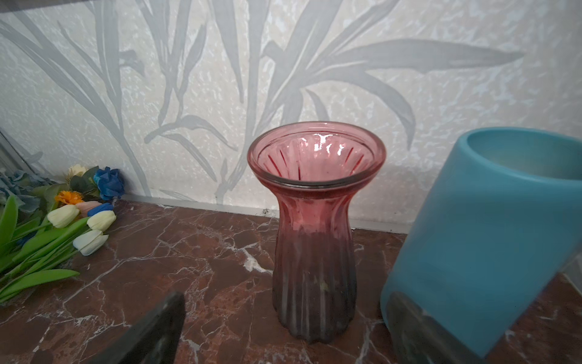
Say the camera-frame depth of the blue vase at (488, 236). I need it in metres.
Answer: 0.127 m
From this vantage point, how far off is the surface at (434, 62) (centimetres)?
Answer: 26.3 cm
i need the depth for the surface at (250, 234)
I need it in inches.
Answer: 14.9 in
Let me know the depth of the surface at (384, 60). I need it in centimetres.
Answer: 27.4 cm
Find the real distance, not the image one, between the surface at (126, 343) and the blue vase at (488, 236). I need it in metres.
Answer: 0.189 m
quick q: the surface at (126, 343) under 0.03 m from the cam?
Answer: No
